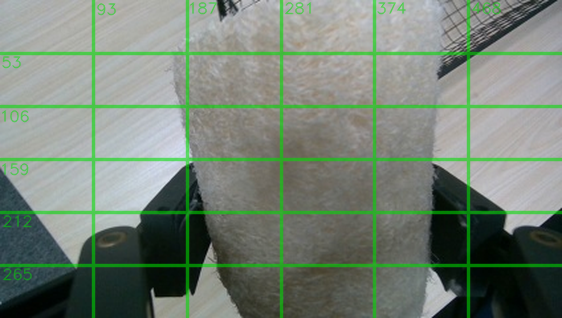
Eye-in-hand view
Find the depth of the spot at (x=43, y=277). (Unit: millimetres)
860
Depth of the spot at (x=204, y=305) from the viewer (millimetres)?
260
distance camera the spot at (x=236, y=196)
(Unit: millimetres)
61
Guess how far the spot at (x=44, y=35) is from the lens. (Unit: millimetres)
251
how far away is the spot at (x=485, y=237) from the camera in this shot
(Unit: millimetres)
68
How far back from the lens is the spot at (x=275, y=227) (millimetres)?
61
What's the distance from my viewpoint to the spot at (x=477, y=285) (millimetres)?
72
